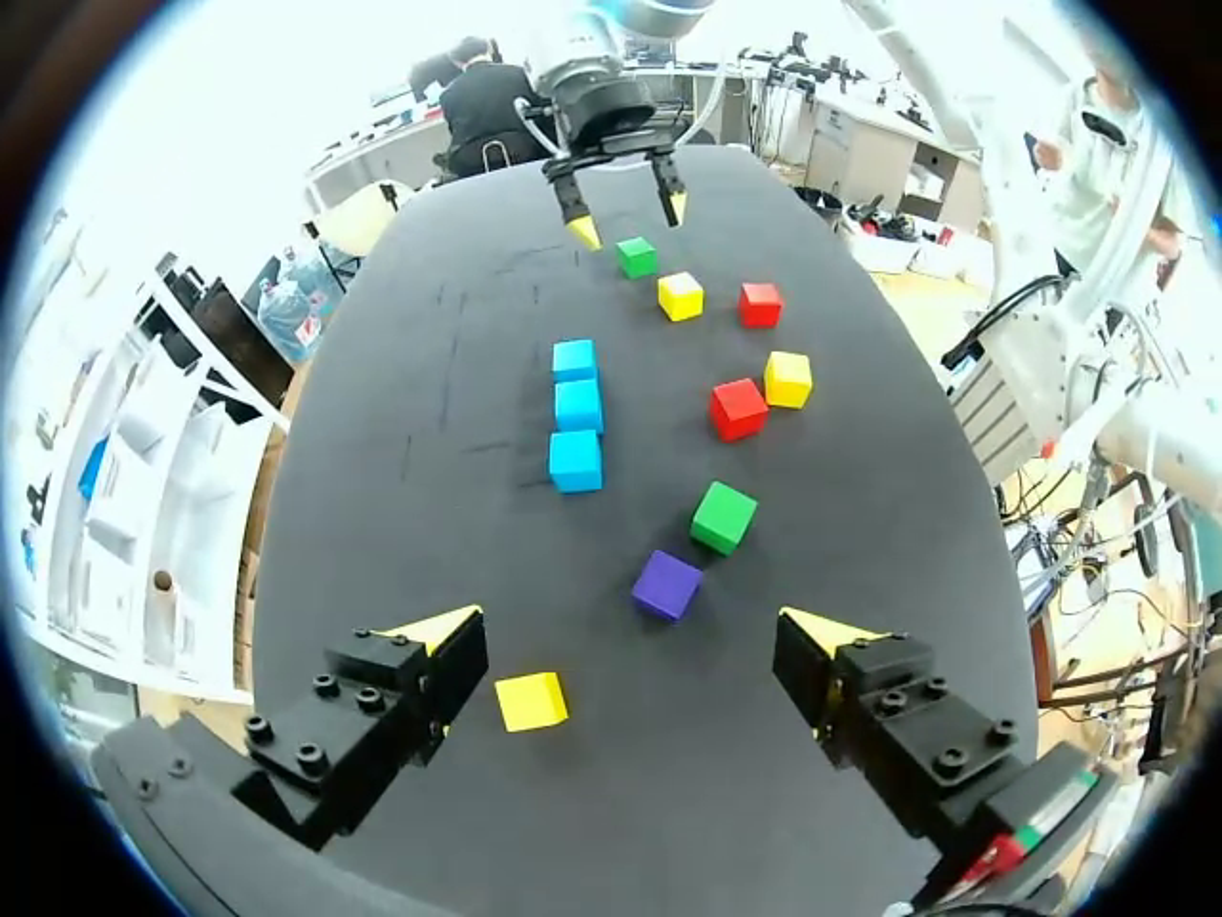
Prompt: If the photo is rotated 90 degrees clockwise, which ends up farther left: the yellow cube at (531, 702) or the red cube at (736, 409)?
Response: The yellow cube.

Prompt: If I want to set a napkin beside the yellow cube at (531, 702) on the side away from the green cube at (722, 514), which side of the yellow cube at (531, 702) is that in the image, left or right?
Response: Left.

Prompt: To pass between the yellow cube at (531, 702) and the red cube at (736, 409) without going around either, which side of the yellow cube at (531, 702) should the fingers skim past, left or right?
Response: Right.

